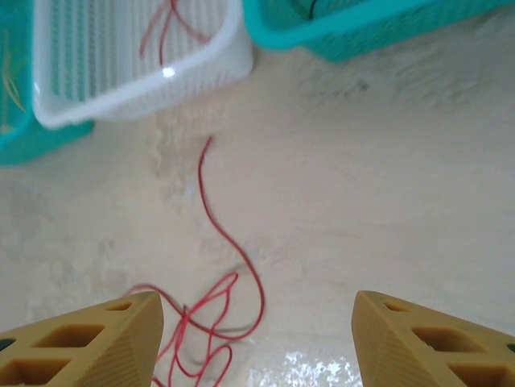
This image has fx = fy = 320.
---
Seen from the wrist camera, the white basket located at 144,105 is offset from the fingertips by one hundred twenty-eight millimetres to the left.
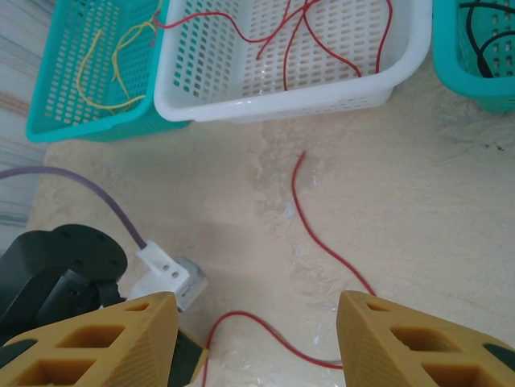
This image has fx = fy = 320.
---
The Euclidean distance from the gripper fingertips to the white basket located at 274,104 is two hundred four millimetres.
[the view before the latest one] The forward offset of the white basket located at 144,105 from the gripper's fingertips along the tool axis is two hundred ninety millimetres.
